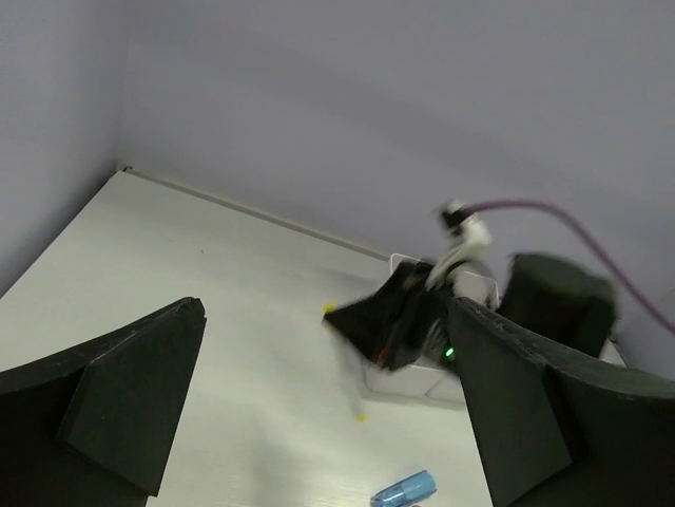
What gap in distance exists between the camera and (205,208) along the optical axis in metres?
0.720

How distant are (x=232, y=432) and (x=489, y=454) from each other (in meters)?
0.401

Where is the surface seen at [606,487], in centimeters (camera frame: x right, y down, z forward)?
(4.3, 3.7, 6.7)

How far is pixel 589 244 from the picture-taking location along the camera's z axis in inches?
33.00

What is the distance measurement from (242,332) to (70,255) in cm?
24.6

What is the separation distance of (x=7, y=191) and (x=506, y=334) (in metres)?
0.538

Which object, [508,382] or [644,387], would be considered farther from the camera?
[508,382]

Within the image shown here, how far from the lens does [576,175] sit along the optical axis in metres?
0.746

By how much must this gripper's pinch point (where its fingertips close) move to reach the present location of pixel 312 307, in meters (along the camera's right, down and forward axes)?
(-0.038, 0.059, 0.496)

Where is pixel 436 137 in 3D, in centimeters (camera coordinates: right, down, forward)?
(16.4, -20.8, 70.6)

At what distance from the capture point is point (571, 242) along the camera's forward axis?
33.07 inches

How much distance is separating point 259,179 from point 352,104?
8.52 inches

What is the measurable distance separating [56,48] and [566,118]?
2.384ft

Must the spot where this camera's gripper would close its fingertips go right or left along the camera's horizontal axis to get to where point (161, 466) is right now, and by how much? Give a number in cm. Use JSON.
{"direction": "left", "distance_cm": 4.6}

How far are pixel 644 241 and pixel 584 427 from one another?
966mm

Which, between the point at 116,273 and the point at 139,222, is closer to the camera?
the point at 116,273

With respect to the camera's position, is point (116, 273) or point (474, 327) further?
point (116, 273)

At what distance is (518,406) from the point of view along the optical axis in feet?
0.307

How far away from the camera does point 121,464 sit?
96mm

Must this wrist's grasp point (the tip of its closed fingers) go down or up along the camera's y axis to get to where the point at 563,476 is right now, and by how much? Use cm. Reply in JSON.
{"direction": "down", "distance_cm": 2.4}

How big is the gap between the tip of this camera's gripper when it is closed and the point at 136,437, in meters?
0.071

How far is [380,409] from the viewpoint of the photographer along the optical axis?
55.4 centimetres

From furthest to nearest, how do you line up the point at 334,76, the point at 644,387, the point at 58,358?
1. the point at 334,76
2. the point at 58,358
3. the point at 644,387

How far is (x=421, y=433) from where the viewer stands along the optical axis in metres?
0.551

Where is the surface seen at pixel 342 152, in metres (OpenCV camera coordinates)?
(0.003, -0.187, 0.725)

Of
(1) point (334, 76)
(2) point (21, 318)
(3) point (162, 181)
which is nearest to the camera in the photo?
(2) point (21, 318)

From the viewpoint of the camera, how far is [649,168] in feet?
2.413
